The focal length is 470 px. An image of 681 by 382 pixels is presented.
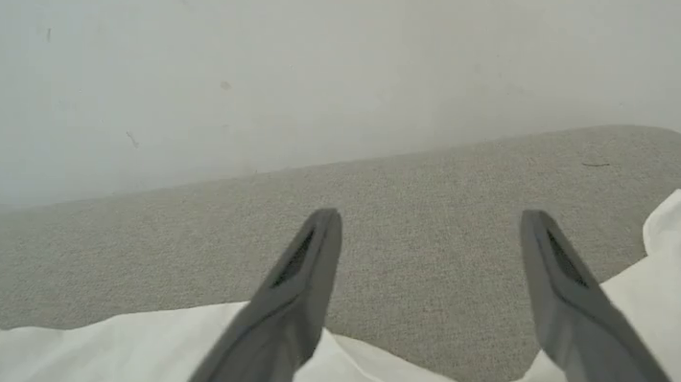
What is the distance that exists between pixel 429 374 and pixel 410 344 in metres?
0.039

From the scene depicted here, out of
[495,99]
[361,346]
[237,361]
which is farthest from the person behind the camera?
[495,99]

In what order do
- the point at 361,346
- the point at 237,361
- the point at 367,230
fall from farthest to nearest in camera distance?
the point at 367,230 > the point at 361,346 > the point at 237,361

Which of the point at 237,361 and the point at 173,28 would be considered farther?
the point at 173,28

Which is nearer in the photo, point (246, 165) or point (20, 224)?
point (20, 224)

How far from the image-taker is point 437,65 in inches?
18.95

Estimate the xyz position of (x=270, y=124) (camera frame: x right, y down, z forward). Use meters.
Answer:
(-0.077, -0.074, 0.545)

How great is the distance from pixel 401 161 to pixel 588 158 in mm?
156

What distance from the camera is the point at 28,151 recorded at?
59.8 centimetres

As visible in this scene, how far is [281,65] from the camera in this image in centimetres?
50.1

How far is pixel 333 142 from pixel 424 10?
0.596 feet

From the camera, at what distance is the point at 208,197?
1.359 feet

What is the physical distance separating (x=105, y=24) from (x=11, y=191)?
270 mm

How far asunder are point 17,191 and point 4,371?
0.424 metres

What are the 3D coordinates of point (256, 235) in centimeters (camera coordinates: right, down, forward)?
(-5.6, 3.1, 34.5)

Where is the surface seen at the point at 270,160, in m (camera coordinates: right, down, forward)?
(-0.079, -0.036, 0.573)

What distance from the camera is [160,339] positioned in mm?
268

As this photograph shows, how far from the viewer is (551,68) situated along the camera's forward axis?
0.468m

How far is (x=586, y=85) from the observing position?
1.562ft

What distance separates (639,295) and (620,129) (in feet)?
0.749

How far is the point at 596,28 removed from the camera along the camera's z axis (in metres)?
0.437

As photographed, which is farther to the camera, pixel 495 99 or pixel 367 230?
pixel 495 99

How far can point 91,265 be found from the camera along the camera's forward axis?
1.168 ft
